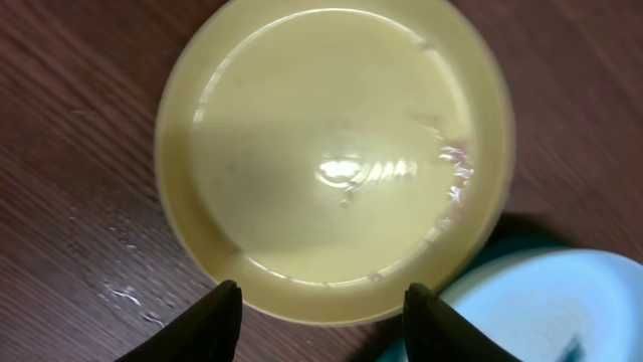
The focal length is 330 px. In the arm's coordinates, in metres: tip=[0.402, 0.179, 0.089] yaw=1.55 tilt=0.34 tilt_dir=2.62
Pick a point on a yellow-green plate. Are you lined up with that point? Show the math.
Yellow-green plate: pixel (332, 151)
Where the gripper would land: (294, 212)
Offset right in the image ≈ 0.022 m
Offset up in the image ≈ 0.036 m
Image right, in the arm's axes = (cos(yaw), sin(yaw)) = (cos(1.55), sin(1.55)) = (0.021, 1.000)
Image up, in the arm's axes = (-sin(yaw), cos(yaw)) = (-1.000, 0.021)
Move = offset right * image right + offset up * image up = 0.022 * (0.021, 1.000) + 0.036 * (-1.000, 0.021) = (-0.036, 0.023) m
Goal = tip + move = (0.402, 0.179) + (-0.036, 0.023) = (0.366, 0.202) m
Length of the move = sqrt((-0.036)^2 + 0.023^2) = 0.043 m
Lined up (within 0.02 m)? 0.043 >= 0.02, so no
